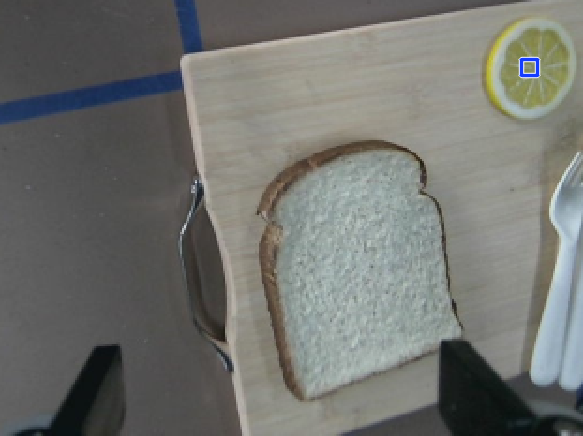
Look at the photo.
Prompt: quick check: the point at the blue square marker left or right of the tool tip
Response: right

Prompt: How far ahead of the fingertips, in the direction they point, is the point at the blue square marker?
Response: 14.8 cm

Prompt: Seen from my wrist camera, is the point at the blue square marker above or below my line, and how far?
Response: 9.9 cm up

